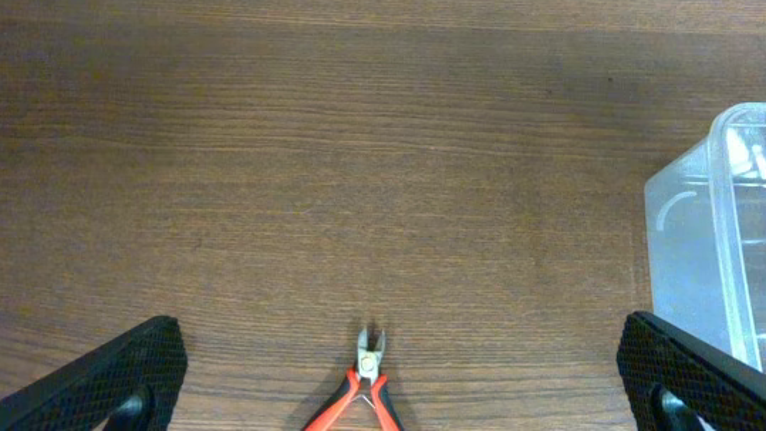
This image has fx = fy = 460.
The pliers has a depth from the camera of 27.8 centimeters.
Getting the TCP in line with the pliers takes 2.3 centimeters to the left and 15.4 centimeters down.
